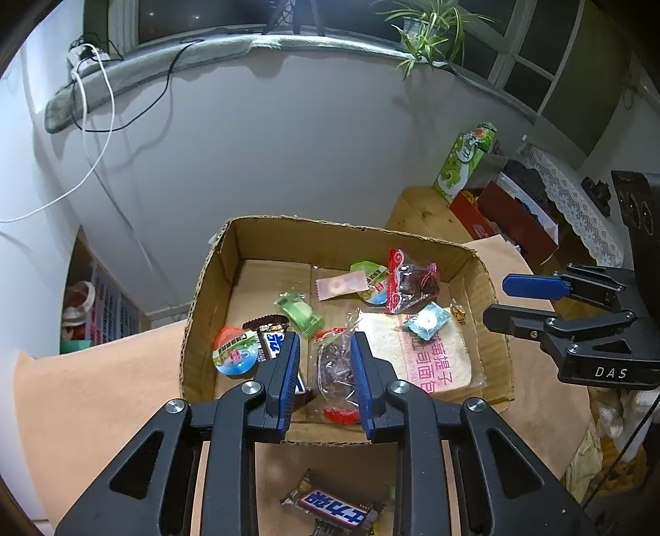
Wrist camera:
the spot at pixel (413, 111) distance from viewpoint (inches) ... 21.1
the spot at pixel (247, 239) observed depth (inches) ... 9.0
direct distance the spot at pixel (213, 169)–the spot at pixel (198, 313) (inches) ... 17.3
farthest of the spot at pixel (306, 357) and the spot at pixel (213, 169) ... spot at pixel (213, 169)
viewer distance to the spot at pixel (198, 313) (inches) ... 6.4
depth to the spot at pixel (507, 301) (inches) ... 11.3
